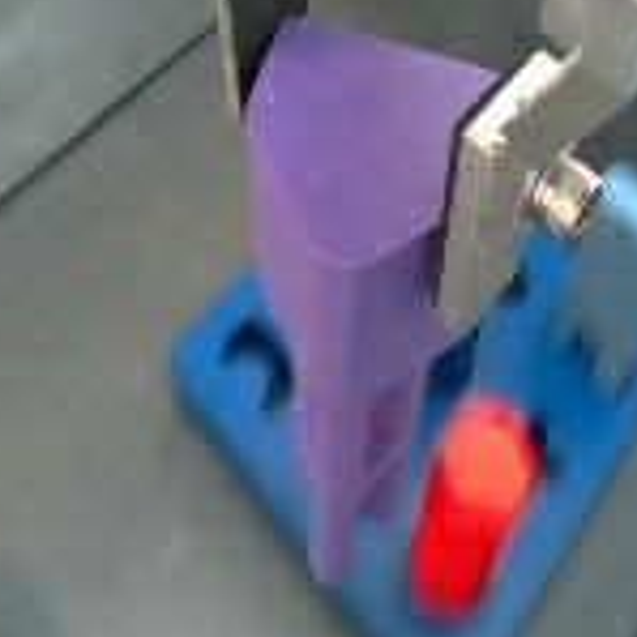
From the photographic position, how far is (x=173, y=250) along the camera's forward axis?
1.669 feet

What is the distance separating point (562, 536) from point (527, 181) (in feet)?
0.94

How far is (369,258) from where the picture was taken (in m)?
0.13

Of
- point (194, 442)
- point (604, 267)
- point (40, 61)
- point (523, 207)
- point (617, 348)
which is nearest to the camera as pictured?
point (523, 207)

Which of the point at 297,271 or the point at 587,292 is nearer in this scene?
the point at 297,271

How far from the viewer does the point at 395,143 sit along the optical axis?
0.14 metres

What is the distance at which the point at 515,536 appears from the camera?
0.36 m

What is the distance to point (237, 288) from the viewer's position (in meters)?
0.43

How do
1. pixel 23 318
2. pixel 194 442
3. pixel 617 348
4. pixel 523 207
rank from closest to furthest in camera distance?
1. pixel 523 207
2. pixel 617 348
3. pixel 194 442
4. pixel 23 318

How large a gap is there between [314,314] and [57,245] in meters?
0.42

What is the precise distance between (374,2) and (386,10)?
1.4 cm

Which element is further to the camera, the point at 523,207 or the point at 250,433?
the point at 250,433

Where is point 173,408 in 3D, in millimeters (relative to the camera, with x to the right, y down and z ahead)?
(-98, 45, 453)

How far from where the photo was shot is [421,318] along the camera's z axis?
151 mm

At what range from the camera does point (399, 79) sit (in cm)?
15.1

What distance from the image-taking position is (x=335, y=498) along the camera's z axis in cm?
19.6

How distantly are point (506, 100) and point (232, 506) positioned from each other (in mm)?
346

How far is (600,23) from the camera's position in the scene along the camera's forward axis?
88 mm

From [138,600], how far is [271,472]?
0.340 feet

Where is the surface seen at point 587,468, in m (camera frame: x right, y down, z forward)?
(0.154, 0.064, 0.378)

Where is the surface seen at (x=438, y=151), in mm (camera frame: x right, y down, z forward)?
(25, -27, 141)

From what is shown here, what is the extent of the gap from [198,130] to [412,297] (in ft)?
1.48

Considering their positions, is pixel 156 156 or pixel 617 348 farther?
pixel 156 156
